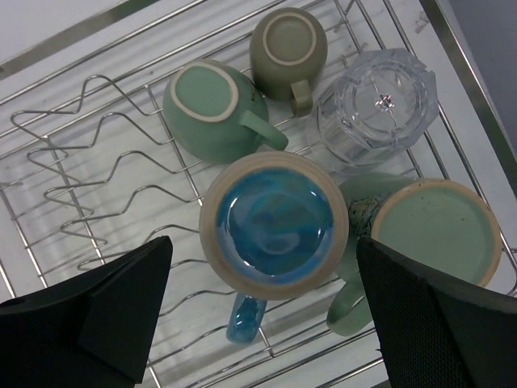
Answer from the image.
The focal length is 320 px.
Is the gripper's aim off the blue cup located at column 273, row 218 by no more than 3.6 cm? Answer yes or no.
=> Yes
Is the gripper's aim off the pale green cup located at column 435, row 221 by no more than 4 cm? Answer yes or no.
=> No
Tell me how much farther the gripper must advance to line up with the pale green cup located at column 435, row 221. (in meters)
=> The pale green cup located at column 435, row 221: 0.024 m.
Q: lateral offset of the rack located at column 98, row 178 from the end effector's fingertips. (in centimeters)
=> I'd say 16.8 cm to the left.
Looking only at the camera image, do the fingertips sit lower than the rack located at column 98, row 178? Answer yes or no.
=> Yes.
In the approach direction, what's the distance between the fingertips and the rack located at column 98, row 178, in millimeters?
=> 139 mm from the fingertips.
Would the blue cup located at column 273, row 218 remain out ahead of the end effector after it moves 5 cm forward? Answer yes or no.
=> No
